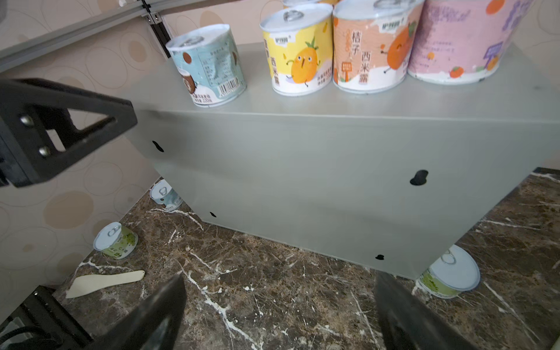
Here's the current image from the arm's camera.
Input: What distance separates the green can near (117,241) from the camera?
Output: The distance from the camera to the green can near (117,241) is 51.4 centimeters.
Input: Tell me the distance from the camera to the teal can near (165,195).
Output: From the viewpoint of this photo, the teal can near (165,195) is 57.9 centimeters away.
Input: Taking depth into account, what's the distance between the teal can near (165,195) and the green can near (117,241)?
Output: The distance of the teal can near (165,195) from the green can near (117,241) is about 15.1 centimeters.
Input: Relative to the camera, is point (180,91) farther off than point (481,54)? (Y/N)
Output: Y
